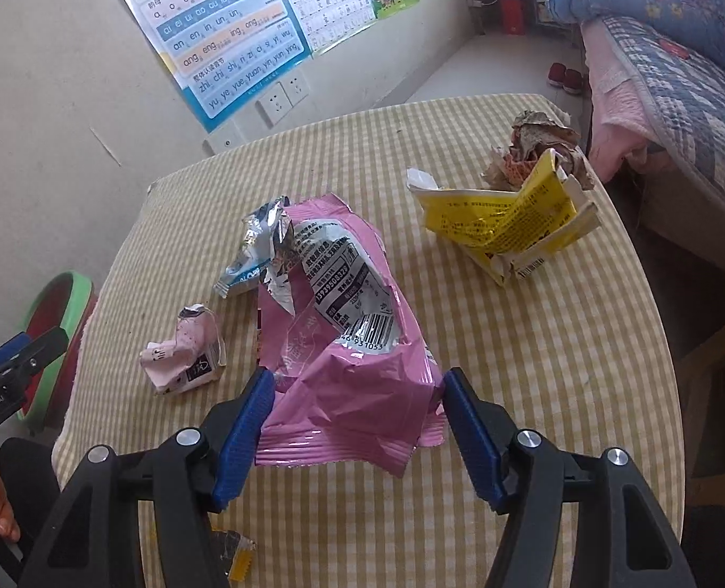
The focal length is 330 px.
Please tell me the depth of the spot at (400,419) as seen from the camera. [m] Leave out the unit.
0.113
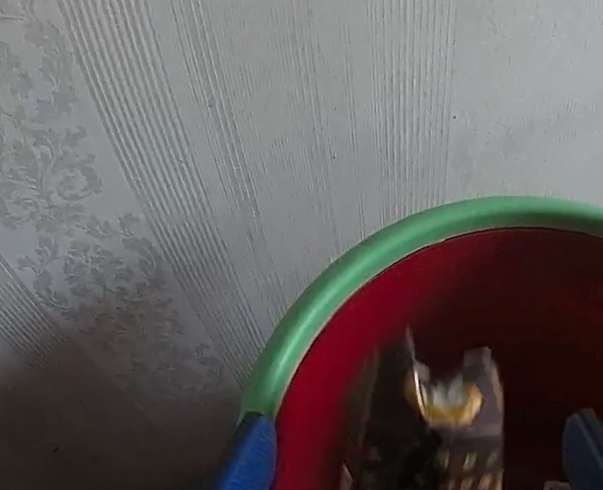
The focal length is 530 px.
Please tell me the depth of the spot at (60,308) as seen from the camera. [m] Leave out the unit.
0.299
